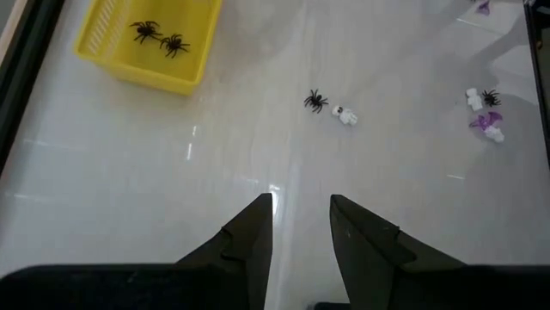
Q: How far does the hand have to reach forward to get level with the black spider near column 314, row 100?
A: 27.0 centimetres
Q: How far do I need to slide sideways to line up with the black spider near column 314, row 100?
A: 3.6 centimetres to the right
